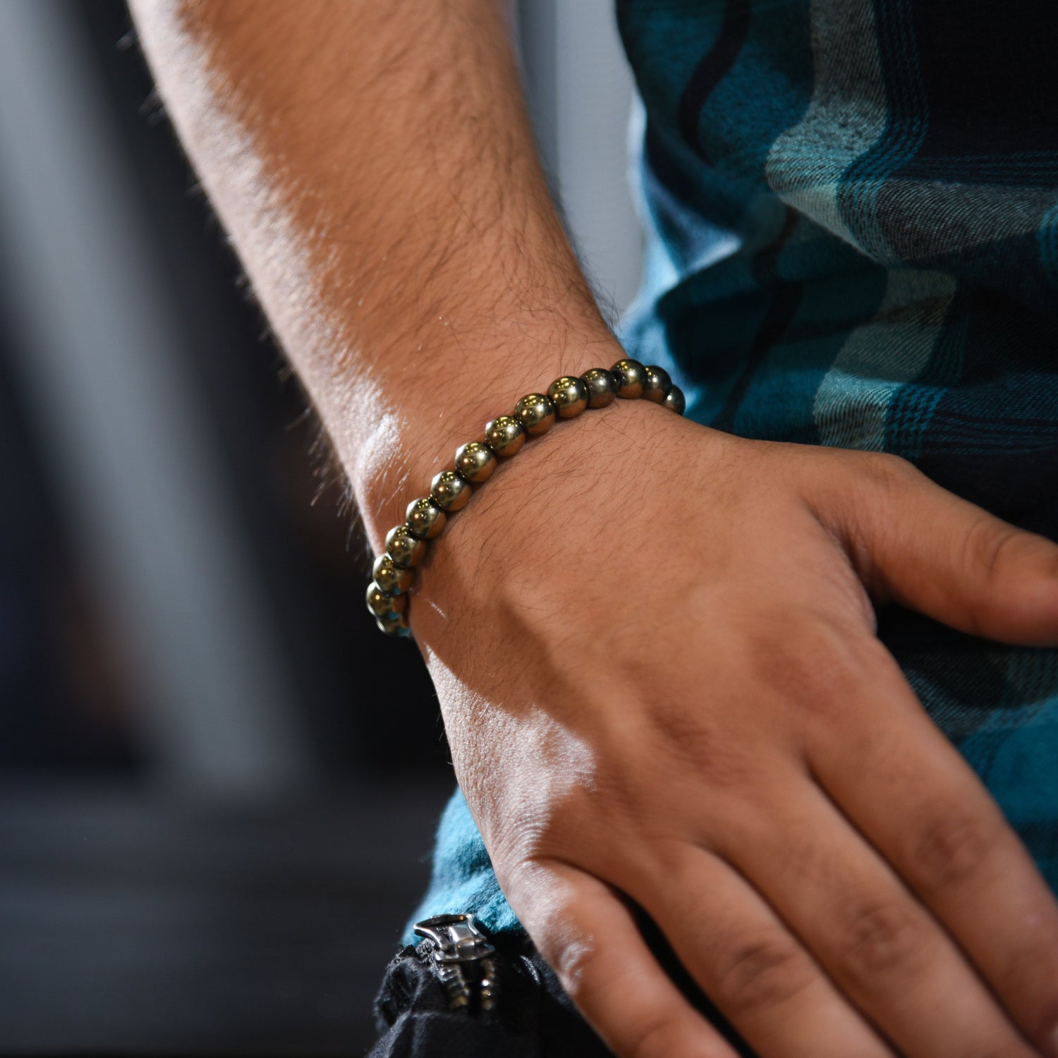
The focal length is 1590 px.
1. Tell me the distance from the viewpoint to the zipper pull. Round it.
Roughly 28 cm.
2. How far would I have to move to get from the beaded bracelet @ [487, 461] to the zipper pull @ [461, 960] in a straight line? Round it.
Around 9 cm, point to point.
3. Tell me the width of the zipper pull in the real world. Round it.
Probably around 1 cm.
